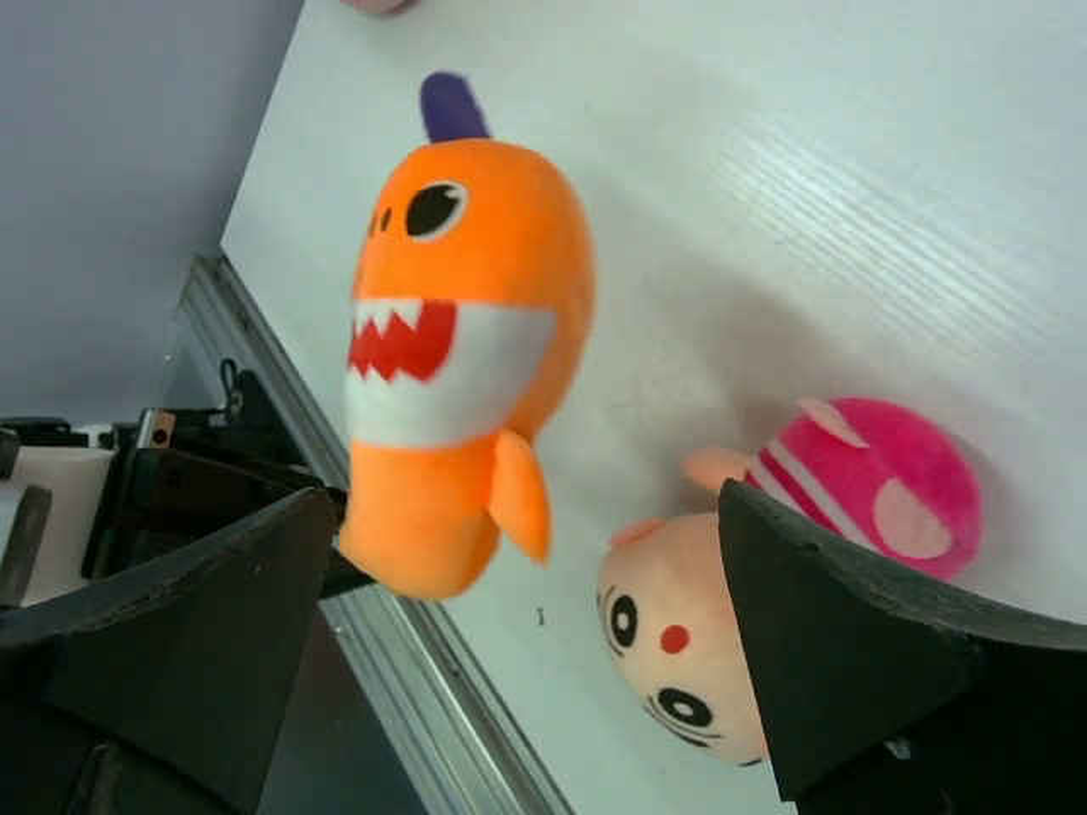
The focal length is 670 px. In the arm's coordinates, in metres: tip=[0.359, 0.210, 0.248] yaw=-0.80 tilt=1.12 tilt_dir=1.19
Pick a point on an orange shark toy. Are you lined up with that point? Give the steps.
Orange shark toy: at (473, 292)
Going straight down, the gripper lands at: (837, 482)
Error right in the image ~ -0.048 m
Error up in the image ~ 0.062 m
Image right, in the arm's axes = (cos(yaw), sin(yaw)) = (cos(-0.80), sin(-0.80)) = (0.697, -0.717)
Image up, in the arm's axes = (-sin(yaw), cos(yaw)) = (0.717, 0.697)
Move = error right * image right + error up * image up = -0.048 * (0.697, -0.717) + 0.062 * (0.717, 0.697) = (0.011, 0.078) m
Goal = tip + move = (0.359, 0.210) + (0.011, 0.078) = (0.370, 0.288) m
Distance to move = sqrt(0.011**2 + 0.078**2) = 0.079 m
Lined up (within 0.02 m)? 0.079 >= 0.02, so no
